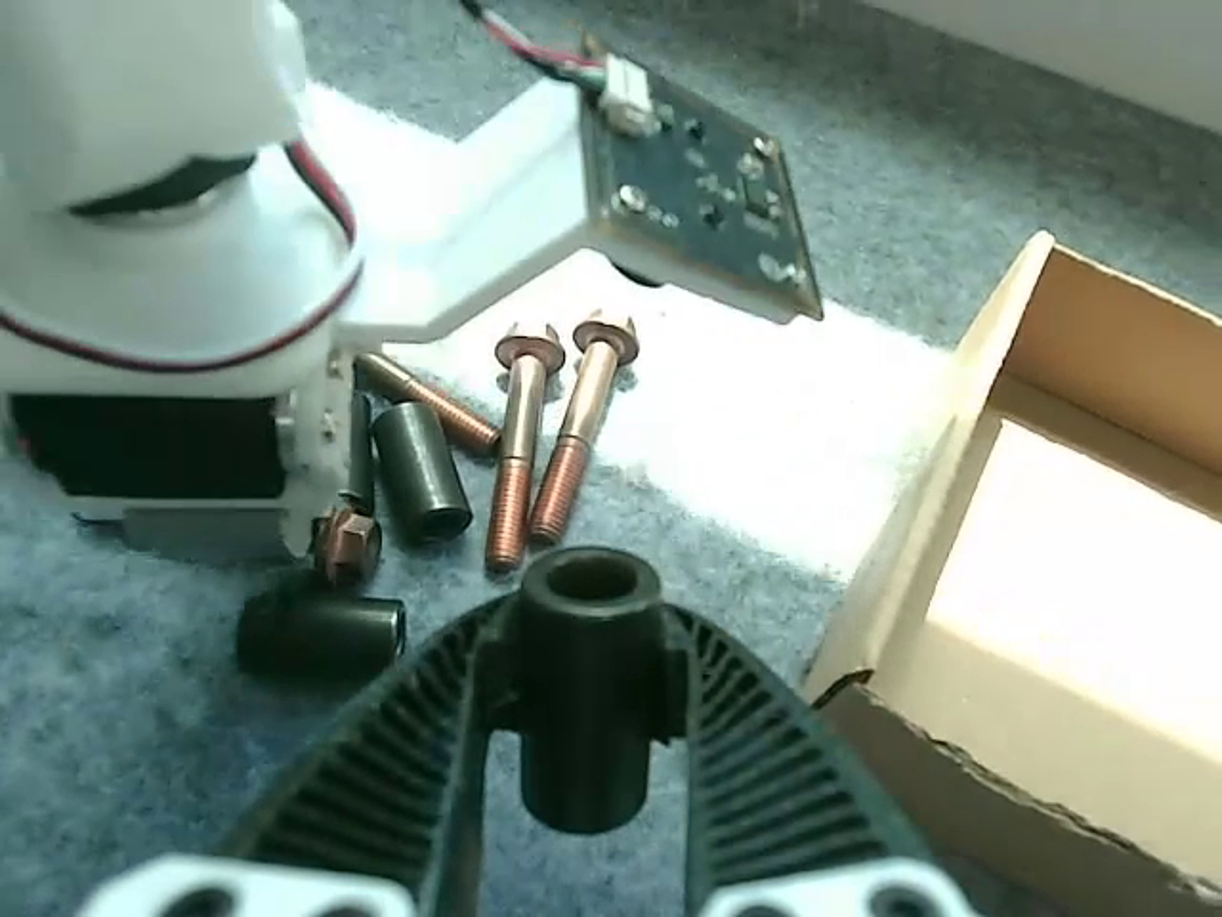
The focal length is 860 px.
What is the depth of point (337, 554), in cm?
19.8
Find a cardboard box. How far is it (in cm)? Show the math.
Pixel: (1020, 658)
Edges: (1013, 266), (1013, 879)
Size in pixels = 879 − 266 = 613 px
Actual size ≈ 15.2 cm
Distance = focal length × actual size / size in pixels = 860 × 15.2 / 613 = 21.3 cm
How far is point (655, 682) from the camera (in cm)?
11.5
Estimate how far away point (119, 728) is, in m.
0.185
